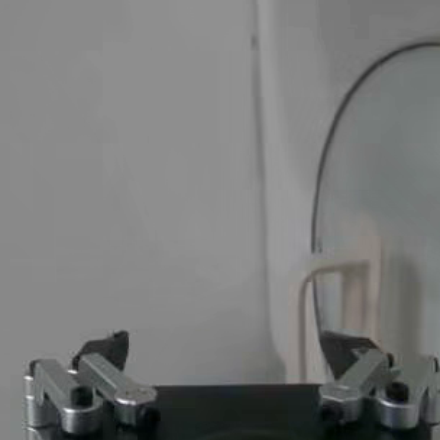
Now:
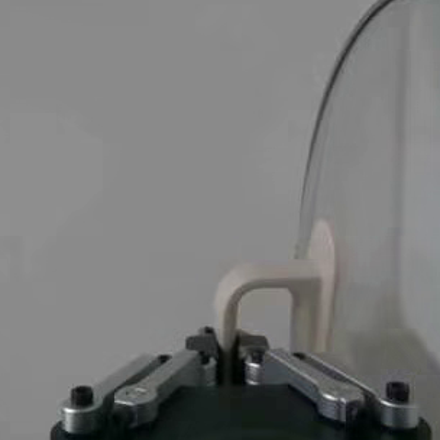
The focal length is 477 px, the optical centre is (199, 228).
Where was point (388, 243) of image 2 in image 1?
[260, 273]
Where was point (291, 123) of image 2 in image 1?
[161, 159]
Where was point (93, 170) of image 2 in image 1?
out of view
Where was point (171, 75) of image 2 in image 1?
[39, 112]
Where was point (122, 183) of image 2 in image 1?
out of view
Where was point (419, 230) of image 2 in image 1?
[281, 259]
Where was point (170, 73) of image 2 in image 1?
[37, 109]
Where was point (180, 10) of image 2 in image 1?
[46, 49]
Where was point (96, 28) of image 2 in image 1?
out of view
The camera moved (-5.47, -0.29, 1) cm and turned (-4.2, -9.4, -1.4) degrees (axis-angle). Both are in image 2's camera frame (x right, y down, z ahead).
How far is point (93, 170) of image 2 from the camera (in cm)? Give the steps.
In image 1: out of view, so can't triangulate
Depth: about 54.8 cm
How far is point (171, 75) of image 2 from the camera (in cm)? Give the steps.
In image 1: (39, 112)
Lens distortion: small
Corrected for the turn = (39, 112) rotated by (4.2, 9.4, 1.4) degrees = (123, 77)
Disparity in x = 123 - 171 = -48 px
Pixels from centre = 123 - 199 = -76 px
Depth = (focal length * move right - pixels from centre * move ahead) / disparity = (477 * (-5.47) - (-76) * 1) / (-48) = (-2609.19 - (-76)) / (-48) = -2533.19 / (-48) = 52.8 cm
